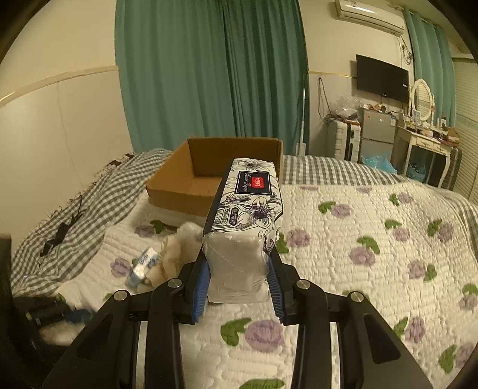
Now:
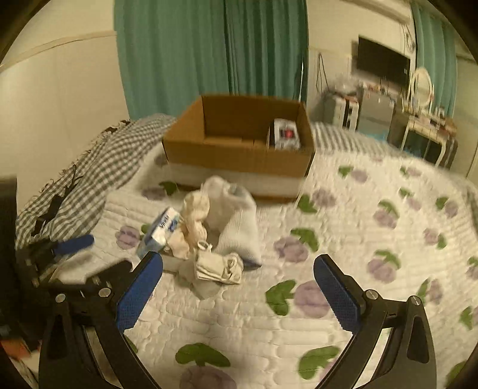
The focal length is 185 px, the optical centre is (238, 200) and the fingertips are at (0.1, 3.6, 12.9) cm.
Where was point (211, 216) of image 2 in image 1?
[183, 256]
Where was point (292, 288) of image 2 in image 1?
[245, 324]
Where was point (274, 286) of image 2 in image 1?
[230, 321]
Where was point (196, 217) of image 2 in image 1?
[169, 257]
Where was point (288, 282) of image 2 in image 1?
[244, 319]
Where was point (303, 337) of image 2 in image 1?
[247, 367]
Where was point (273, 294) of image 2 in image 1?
[227, 328]
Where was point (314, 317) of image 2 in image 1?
[261, 351]
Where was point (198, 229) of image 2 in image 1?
[170, 267]
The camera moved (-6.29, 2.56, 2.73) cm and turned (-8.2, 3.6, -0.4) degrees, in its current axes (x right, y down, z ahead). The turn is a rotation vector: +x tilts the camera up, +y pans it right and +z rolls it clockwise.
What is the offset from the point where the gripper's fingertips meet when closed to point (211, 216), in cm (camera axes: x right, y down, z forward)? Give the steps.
Match in image 1: (183, 256)
Lens distortion: too large to triangulate
Depth ≈ 22.8 cm
Right of the camera = (x - centre x) × depth / focal length = (211 - 238) × 22.8 / 185 = -3.3 cm
Down from the camera = (y - centre y) × depth / focal length = (216 - 200) × 22.8 / 185 = 2.0 cm
From the fingertips = (right, down, depth) - fingertips = (-3.3, 2.0, 22.8) - (0.1, 3.6, 12.9) = (-3.4, -1.6, 9.9) cm
Would the fingertips close on that exact spot? no
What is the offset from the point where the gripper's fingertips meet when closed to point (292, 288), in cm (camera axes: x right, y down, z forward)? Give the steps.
Match in image 1: (245, 324)
Lens distortion: too large to triangulate
Depth ≈ 18.0 cm
Right of the camera ≈ 5.9 cm
Down from the camera ≈ 9.6 cm
From the fingertips = (right, down, depth) - fingertips = (5.9, 9.6, 18.0) - (0.1, 3.6, 12.9) = (5.8, 6.0, 5.1) cm
Would the fingertips close on that exact spot? no
